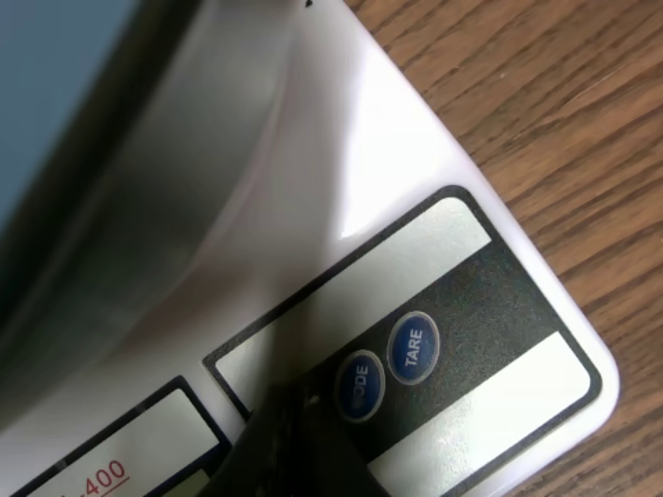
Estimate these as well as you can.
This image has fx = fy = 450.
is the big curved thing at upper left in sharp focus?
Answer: No, it's blurry
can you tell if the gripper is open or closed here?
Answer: No, the dark shape at the bottom edge is too unclear to tell whether the gripper is open or closed.
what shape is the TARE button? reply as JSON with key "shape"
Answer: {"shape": "oval"}
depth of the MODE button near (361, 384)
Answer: 97 millimeters
